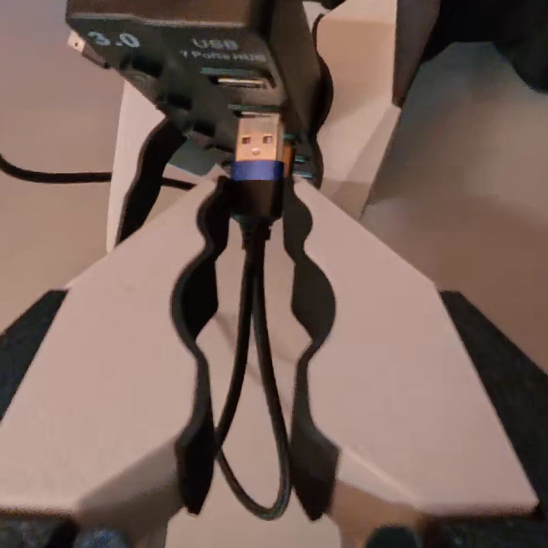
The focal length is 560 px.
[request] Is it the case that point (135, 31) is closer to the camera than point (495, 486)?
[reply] No.
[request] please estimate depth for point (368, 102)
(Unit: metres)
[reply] 0.169 metres.
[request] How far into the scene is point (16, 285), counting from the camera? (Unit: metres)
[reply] 0.351 metres.
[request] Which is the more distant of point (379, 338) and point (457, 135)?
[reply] Point (457, 135).
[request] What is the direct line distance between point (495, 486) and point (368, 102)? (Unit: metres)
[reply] 0.128 metres.
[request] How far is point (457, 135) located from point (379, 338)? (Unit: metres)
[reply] 0.250 metres.
